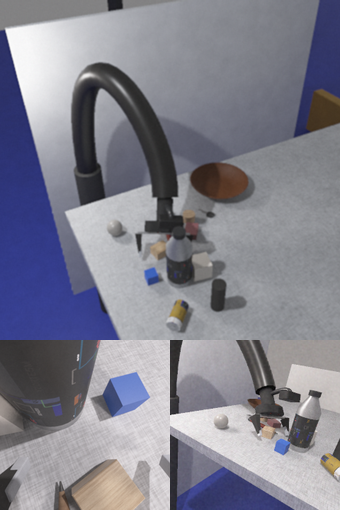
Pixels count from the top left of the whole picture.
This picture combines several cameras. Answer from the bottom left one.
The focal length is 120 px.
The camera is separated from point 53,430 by 11.5cm.
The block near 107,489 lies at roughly 8.5cm from the camera.
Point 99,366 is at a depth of 14.5cm.
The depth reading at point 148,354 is 15.9cm.
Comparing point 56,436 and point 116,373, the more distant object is point 116,373.
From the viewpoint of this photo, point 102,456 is 11.6cm away.
